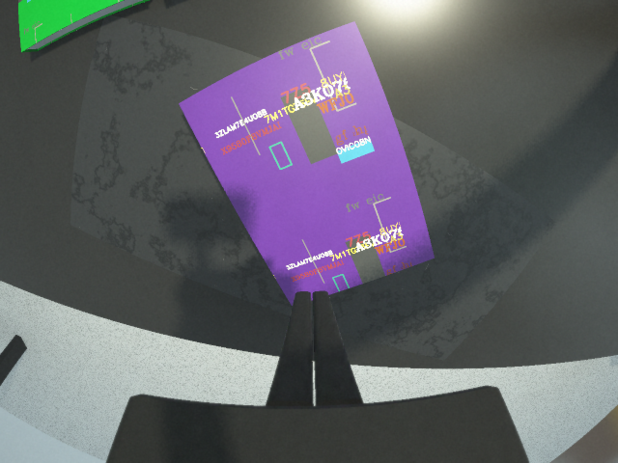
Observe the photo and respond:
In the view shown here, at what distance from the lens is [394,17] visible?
20.0cm

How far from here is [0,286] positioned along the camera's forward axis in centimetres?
144.2

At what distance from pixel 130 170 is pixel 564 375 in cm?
288.3

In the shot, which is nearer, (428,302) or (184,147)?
(184,147)

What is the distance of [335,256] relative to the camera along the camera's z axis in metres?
0.264

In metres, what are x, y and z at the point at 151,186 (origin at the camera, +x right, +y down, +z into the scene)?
(-0.147, -0.042, 0.269)

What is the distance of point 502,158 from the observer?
0.817 ft

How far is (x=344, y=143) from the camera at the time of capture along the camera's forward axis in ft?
0.722

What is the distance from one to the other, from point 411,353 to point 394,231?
20.1cm

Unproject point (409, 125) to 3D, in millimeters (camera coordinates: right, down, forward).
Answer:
(82, -86, 241)

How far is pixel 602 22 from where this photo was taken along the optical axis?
17.1cm

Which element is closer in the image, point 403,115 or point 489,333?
point 403,115

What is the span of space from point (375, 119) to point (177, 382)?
200.2cm

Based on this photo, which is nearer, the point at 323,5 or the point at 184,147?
the point at 323,5

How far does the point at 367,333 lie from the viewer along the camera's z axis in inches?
13.72

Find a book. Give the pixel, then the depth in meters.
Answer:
(314,164), 0.228 meters

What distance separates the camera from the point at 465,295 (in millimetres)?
322

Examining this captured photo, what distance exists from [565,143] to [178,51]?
366mm
